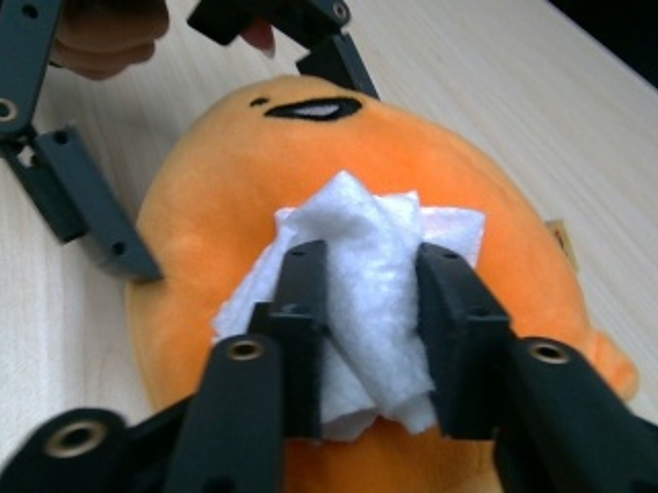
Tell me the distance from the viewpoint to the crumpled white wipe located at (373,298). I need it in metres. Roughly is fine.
Maybe 0.09 metres.
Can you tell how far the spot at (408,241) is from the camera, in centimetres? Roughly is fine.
It's 9 centimetres away.
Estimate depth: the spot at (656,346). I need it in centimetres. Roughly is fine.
Looks like 23 centimetres.
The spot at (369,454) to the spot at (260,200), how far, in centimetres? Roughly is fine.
I'd say 7 centimetres.
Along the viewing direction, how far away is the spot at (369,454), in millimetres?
Depth: 86 millimetres.
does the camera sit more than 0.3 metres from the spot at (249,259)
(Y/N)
N.
